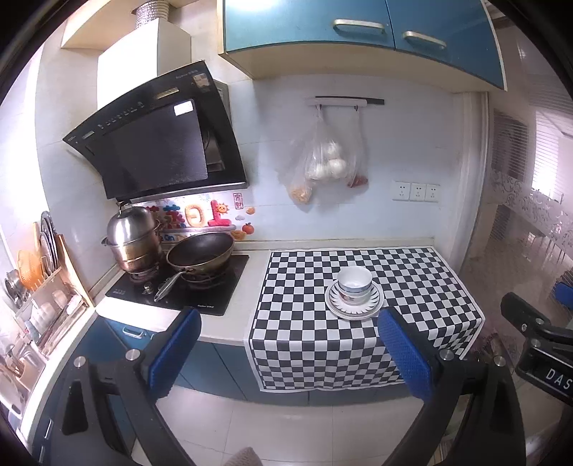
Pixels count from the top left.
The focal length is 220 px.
Of pixel [212, 380] and pixel [319, 75], the more remote from the camera is pixel [212, 380].
From the viewpoint of this photo, pixel [461, 198] is 85.8 centimeters away.
Along the camera's viewing axis, pixel [116, 279] is 100.1 centimeters out.
Between pixel [282, 285] and pixel [269, 341], the more distant from the lens is pixel [282, 285].
In camera coordinates, pixel [214, 119] has a depth of 66.8 centimeters.
distance from pixel [212, 380] to pixel [269, 341] is roughly 57.0 centimeters
